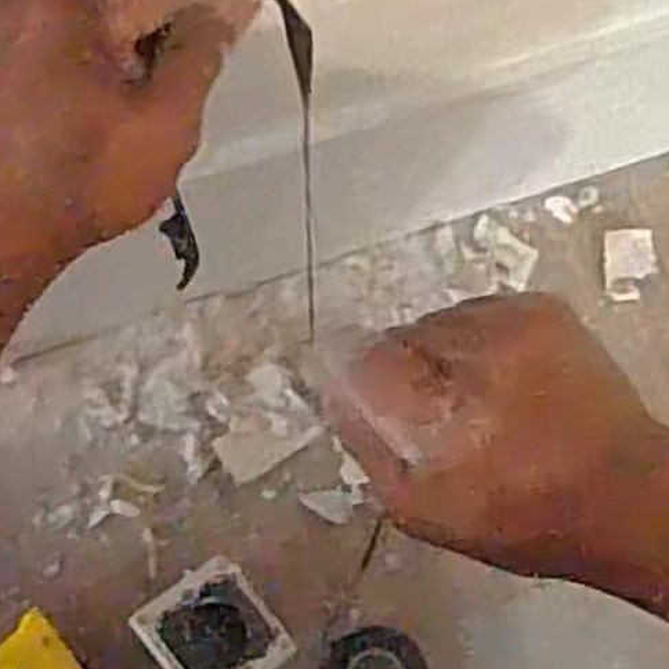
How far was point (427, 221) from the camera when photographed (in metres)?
0.824

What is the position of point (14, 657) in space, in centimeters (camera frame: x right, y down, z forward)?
(-19.9, 19.9, 65.7)

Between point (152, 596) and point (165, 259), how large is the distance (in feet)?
0.755

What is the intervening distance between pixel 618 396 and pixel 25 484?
461 millimetres

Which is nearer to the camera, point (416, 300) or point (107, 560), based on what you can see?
point (107, 560)

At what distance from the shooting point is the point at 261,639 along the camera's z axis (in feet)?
2.245

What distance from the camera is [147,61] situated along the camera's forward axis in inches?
15.88

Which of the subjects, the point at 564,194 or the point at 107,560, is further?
the point at 564,194

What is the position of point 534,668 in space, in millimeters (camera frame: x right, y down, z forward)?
(130, 218, 713)

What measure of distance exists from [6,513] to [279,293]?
0.813ft

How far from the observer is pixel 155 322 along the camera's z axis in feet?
2.503

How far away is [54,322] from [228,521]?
0.181 meters

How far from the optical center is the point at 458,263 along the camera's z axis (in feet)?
2.660

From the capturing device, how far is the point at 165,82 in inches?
15.99

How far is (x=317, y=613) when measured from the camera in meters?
0.713

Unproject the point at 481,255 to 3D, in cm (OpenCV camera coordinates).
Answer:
(10.3, -5.4, 81.3)

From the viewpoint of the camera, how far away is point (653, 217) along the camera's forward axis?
2.766 feet

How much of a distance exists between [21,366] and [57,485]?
0.285 ft

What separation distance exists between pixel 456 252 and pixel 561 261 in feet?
0.243

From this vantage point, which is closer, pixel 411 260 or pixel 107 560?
pixel 107 560

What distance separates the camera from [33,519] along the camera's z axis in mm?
717
